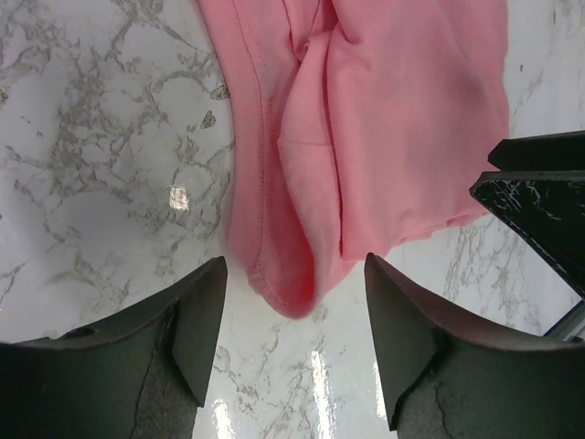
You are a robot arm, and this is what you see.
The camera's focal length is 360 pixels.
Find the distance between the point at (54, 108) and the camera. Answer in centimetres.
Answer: Around 12.7cm.
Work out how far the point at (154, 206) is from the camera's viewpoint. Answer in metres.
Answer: Around 0.152m.
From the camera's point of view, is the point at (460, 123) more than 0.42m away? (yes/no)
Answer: No.
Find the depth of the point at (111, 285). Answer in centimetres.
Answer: Around 14.6cm.
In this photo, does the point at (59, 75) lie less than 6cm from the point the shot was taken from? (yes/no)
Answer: No.
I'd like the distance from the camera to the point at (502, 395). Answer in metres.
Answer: Around 0.053m.
